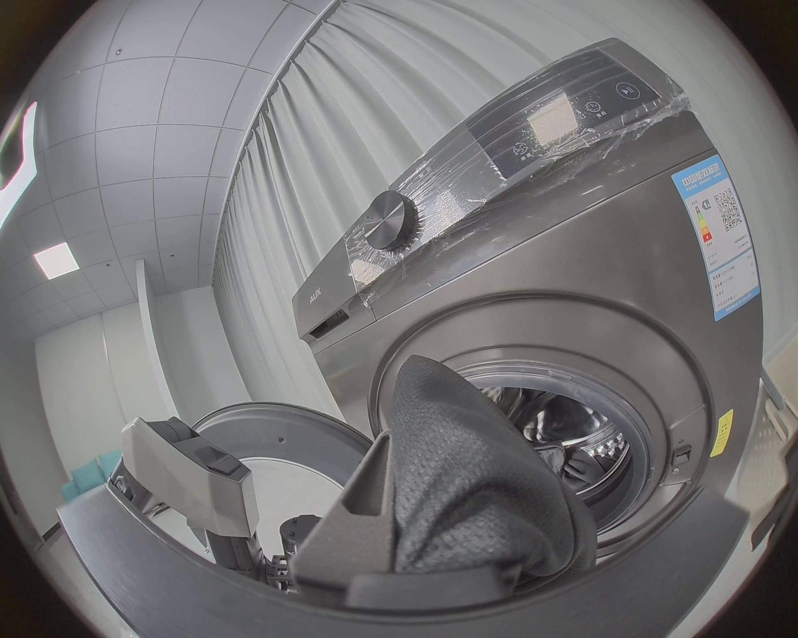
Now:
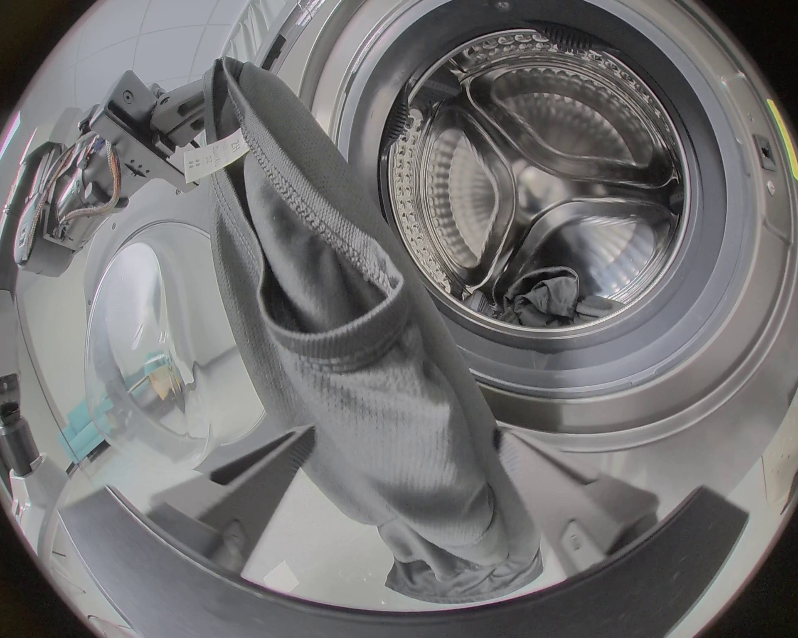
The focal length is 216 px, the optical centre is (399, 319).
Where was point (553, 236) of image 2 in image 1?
[550, 401]
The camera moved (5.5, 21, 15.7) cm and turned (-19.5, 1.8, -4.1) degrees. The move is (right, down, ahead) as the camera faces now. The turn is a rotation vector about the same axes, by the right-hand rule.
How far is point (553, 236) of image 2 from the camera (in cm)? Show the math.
In image 1: (550, 401)
Lens distortion: too large to triangulate
Depth by eye ≈ 32.1 cm
